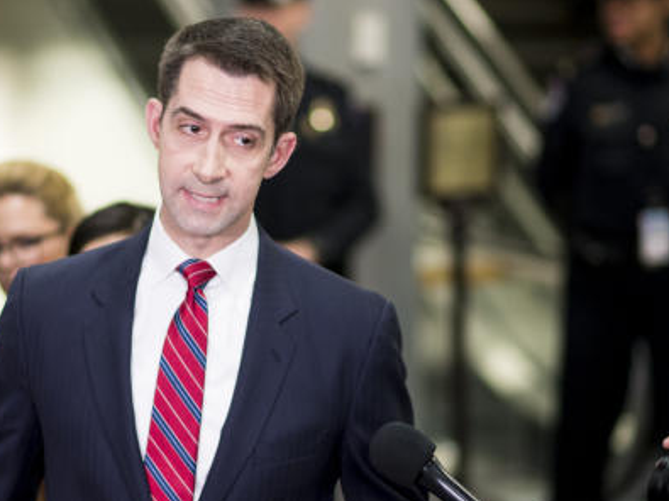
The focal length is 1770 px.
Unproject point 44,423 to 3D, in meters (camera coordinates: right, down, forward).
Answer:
(-0.44, 0.27, 2.69)

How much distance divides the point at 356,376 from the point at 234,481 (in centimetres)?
27

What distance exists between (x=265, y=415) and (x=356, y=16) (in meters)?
4.83

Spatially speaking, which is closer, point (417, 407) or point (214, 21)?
point (214, 21)

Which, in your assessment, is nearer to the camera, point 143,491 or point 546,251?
point 143,491

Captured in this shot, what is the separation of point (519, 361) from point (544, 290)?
587mm

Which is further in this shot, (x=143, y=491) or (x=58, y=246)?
(x=58, y=246)

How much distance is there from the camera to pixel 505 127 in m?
9.67

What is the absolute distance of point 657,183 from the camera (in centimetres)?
648

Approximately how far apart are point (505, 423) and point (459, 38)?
2.80 metres

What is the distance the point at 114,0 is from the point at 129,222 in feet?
19.8

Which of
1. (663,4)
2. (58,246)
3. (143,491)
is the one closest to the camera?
(143,491)

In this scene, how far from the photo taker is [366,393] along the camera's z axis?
2.73 meters

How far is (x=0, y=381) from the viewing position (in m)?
2.74

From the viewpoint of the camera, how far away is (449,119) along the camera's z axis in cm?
713

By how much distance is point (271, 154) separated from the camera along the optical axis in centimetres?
278

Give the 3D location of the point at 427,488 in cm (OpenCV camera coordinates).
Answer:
(13, 32, 239)

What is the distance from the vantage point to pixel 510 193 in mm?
9498

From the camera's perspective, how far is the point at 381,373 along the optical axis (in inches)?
108

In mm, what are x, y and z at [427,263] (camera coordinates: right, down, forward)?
(496, 69, 9524)

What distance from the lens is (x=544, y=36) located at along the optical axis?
1116cm

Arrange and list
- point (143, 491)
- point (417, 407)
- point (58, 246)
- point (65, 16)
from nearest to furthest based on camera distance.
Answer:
point (143, 491), point (58, 246), point (417, 407), point (65, 16)

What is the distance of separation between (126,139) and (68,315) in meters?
6.22
